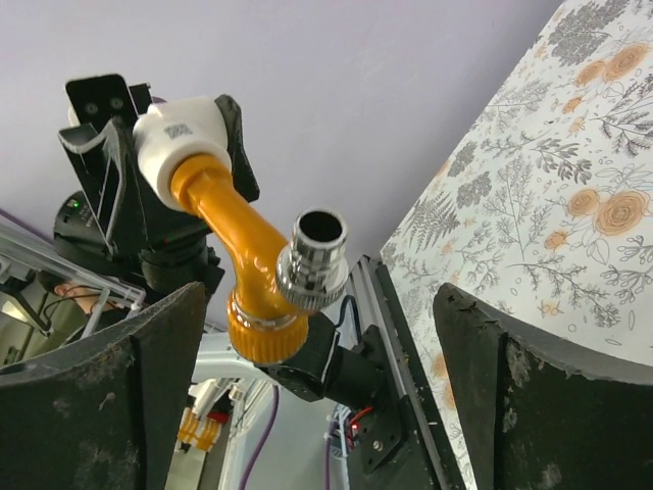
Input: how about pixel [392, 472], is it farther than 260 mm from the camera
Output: yes
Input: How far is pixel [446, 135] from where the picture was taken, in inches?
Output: From the viewpoint of this photo, pixel [446, 135] is 26.8 in away.
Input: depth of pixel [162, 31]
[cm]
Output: Measured from the camera, pixel [162, 31] is 59.7 cm away.
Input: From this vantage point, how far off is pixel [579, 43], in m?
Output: The range from the camera to pixel [579, 43] is 0.466 m.
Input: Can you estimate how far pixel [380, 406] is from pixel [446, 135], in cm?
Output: The 3D distance between pixel [446, 135] and pixel [380, 406] comes to 46.1 cm.
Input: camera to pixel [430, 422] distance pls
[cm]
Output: Relative to the camera, pixel [430, 422] sits at a depth of 39.2 cm.
